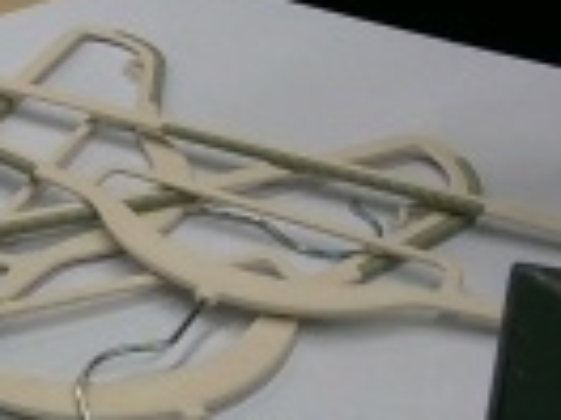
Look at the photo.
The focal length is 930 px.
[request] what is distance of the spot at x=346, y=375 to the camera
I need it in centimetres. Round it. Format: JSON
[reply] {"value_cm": 32}
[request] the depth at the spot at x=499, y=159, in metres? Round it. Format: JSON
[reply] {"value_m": 0.50}
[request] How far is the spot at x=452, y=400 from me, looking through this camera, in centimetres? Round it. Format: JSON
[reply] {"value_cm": 32}
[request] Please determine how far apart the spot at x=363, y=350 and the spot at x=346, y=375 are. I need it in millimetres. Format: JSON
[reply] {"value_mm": 18}
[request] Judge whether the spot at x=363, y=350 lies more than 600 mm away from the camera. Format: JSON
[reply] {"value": false}
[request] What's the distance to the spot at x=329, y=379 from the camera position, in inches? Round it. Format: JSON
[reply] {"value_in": 13}
